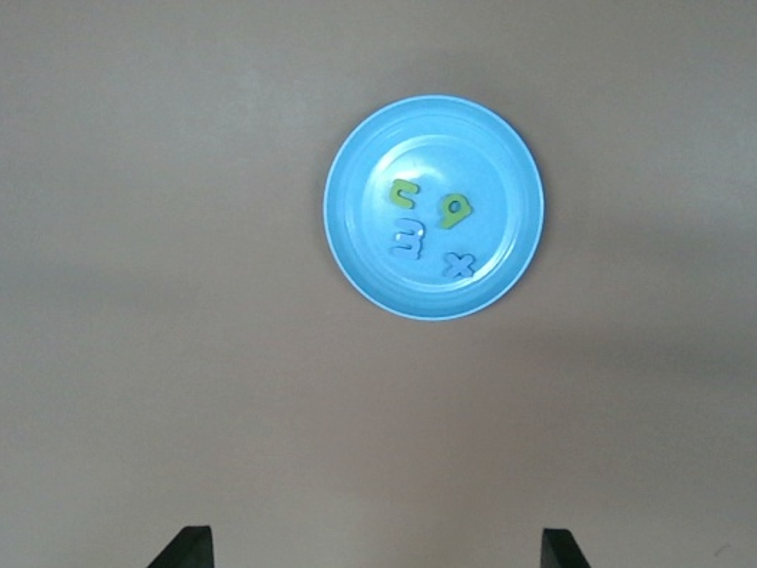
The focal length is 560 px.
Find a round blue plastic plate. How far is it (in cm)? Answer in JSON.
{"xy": [433, 197], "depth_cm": 51.9}
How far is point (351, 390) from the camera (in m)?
0.591
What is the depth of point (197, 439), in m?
0.627
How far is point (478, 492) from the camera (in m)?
0.613
